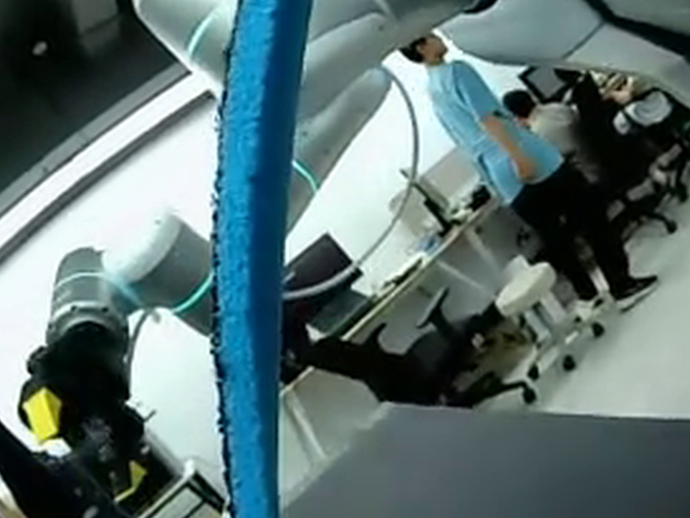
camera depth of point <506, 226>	3378 millimeters
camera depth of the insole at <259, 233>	68 millimeters
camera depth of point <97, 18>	2657 millimeters
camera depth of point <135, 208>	3202 millimeters
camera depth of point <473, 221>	3143 millimeters
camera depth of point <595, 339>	2361 millimeters
